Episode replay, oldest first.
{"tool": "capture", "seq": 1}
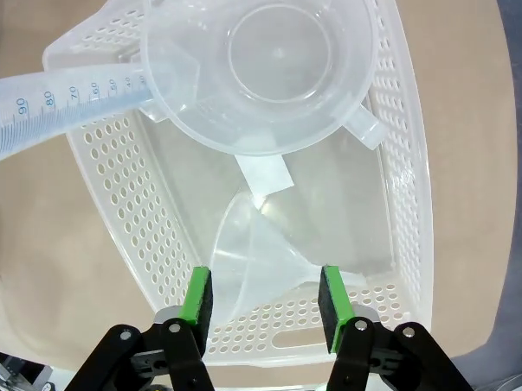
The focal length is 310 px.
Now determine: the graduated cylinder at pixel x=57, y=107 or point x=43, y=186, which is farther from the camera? point x=43, y=186
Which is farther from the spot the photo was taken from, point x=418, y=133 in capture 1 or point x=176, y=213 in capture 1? point x=176, y=213 in capture 1
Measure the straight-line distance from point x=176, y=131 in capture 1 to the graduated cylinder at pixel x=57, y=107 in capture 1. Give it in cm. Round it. approx. 14 centimetres
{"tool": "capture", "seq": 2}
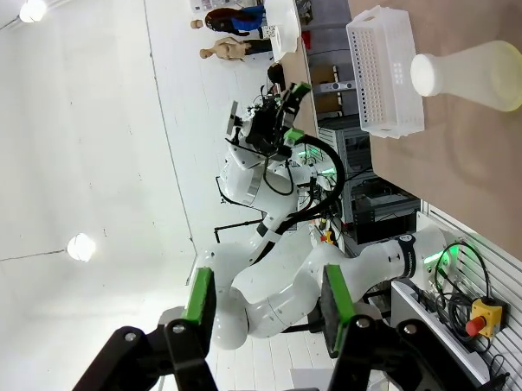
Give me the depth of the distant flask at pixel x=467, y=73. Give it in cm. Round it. approx. 24 centimetres
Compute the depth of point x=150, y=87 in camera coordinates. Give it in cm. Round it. approx. 398 centimetres
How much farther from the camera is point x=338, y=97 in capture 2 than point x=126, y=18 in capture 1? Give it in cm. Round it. 370 centimetres
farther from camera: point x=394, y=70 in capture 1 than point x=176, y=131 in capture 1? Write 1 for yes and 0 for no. 0
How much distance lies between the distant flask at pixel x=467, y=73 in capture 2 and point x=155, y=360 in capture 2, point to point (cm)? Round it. approx. 33 centimetres
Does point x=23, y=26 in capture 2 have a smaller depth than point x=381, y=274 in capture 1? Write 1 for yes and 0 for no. 0
